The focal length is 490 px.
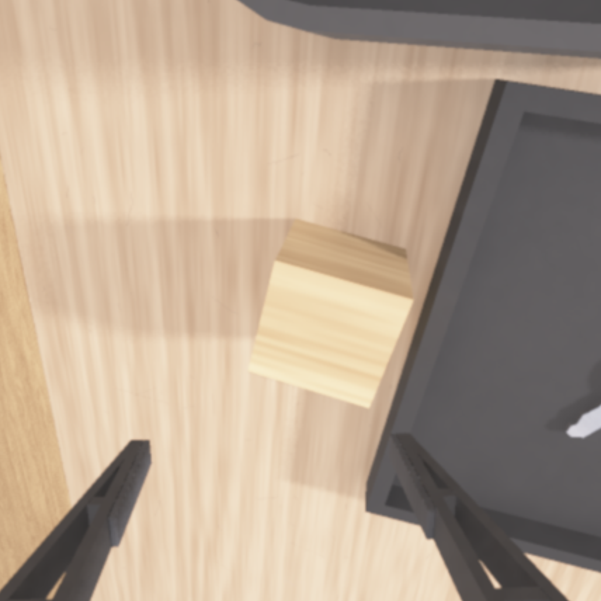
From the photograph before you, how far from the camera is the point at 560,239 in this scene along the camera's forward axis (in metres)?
0.166

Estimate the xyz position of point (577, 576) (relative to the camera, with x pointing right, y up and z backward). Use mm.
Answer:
(127, -127, -238)

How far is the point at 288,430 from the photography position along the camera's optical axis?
0.734 feet

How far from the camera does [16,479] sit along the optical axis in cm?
170.8

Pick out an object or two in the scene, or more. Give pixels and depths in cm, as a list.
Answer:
- cube (332, 312): 14.7 cm

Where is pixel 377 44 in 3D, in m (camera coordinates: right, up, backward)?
(0.023, 0.078, -0.150)

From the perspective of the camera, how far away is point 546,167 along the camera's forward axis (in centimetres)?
15.7

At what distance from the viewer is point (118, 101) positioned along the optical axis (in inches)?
6.59

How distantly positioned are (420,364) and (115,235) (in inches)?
5.00

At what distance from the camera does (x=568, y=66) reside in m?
0.147

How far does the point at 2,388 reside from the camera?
151.5 centimetres

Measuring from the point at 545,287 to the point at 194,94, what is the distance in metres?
0.137

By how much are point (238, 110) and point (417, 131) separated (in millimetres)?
60

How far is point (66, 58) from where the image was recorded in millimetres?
163
